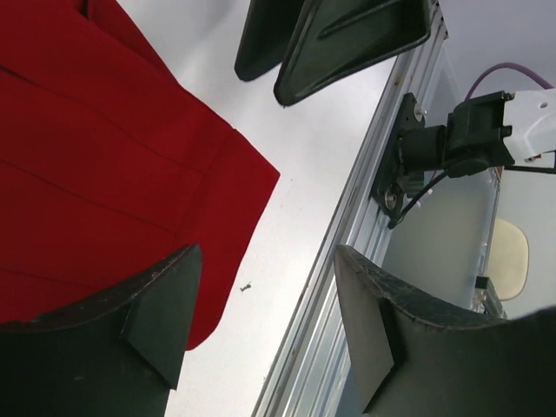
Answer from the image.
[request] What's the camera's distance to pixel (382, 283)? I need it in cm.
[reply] Around 10 centimetres.
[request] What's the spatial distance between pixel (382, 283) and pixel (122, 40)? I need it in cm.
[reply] My estimate is 21 centimetres.
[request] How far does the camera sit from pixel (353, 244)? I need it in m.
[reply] Around 0.43 metres.
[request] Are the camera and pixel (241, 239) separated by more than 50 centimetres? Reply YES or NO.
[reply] NO
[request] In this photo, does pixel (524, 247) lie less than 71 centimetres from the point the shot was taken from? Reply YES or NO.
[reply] NO
